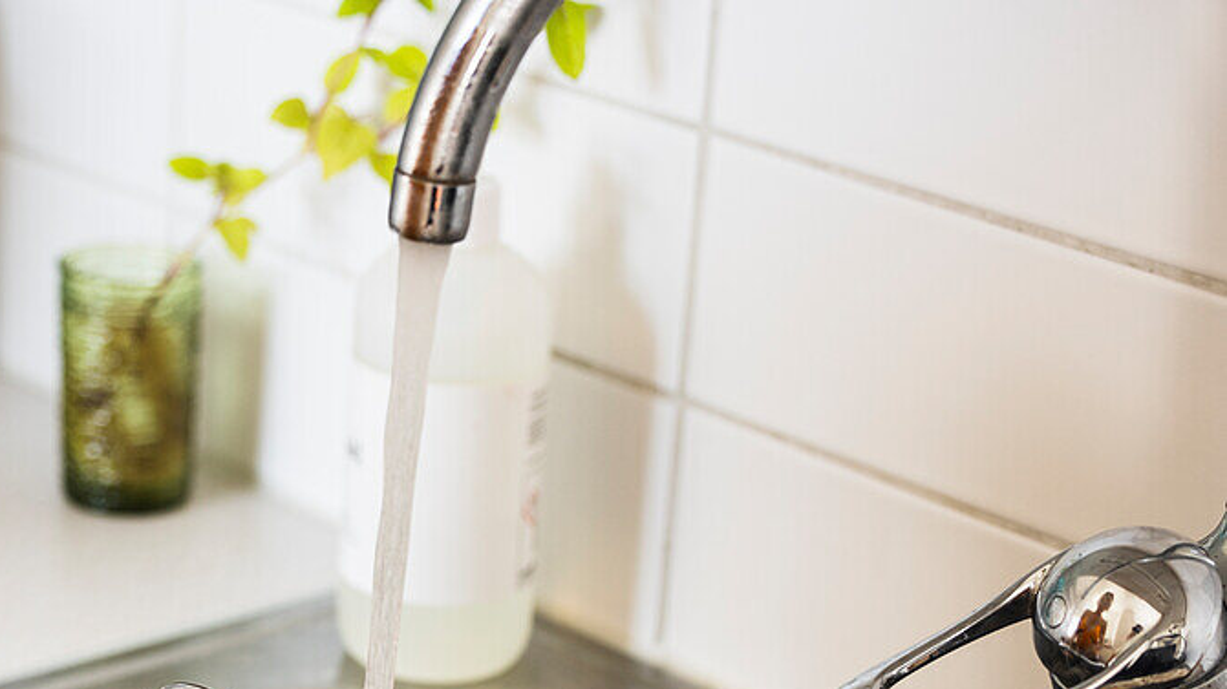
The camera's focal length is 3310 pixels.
Q: Judging by depth only, is the green glass tumbler nearer to the viewer than the white pump bottle?
Options: Yes | No
A: No
Q: Judging by depth only, is pixel (849, 174) nearer to the viewer than pixel (280, 386)?
Options: Yes | No
A: Yes
Q: depth of pixel (1081, 298)
Options: 971 millimeters | 2757 millimeters | 577 millimeters | 1636 millimeters
A: 971 millimeters
Q: At what distance from the camera does pixel (836, 585) appear?
Options: 705 millimeters | 1069 millimeters
A: 1069 millimeters
